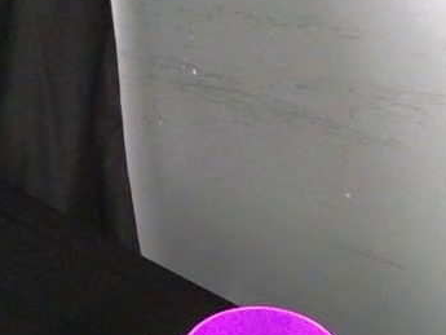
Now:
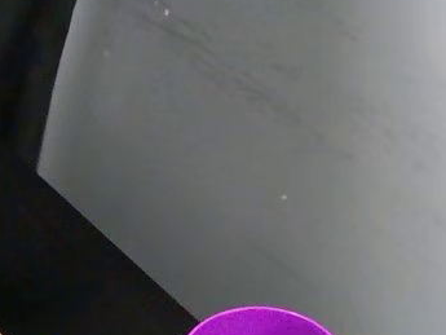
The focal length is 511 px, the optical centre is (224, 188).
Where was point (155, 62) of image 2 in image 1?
[200, 116]
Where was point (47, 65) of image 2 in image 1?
[116, 152]
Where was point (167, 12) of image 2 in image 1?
[195, 71]
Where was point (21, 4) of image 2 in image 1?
[79, 112]
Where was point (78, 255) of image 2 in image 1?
[180, 309]
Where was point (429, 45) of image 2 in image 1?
[423, 19]
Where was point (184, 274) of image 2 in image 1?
[289, 288]
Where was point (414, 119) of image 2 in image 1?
[434, 89]
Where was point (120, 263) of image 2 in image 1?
[215, 304]
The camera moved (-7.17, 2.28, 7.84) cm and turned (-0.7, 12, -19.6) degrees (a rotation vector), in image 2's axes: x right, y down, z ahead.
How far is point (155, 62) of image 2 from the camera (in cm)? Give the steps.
Match in image 1: (200, 116)
Lens distortion: small
With the camera's turn undone = (200, 116) rotated by (0.7, -12, 19.6) degrees = (120, 85)
Parallax in x = 120 - 155 = -35 px
Pixels from centre = 120 - 224 = -104 px
Depth = (focal length * move right - pixels from centre * move ahead) / parallax = (511 * (-7.17) - (-104) * 7.84) / (-35) = (-3663.87 - (-815.36)) / (-35) = -2848.51 / (-35) = 81.4 cm
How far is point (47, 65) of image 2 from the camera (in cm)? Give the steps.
Match in image 1: (116, 152)
Lens distortion: small
With the camera's turn undone = (116, 152) rotated by (0.7, -12, 19.6) degrees = (21, 88)
Parallax in x = 21 - 47 = -26 px
Pixels from centre = 21 - 224 = -203 px
Depth = (focal length * move right - pixels from centre * move ahead) / parallax = (511 * (-7.17) - (-203) * 7.84) / (-26) = (-3663.87 - (-1591.52)) / (-26) = -2072.35 / (-26) = 79.7 cm
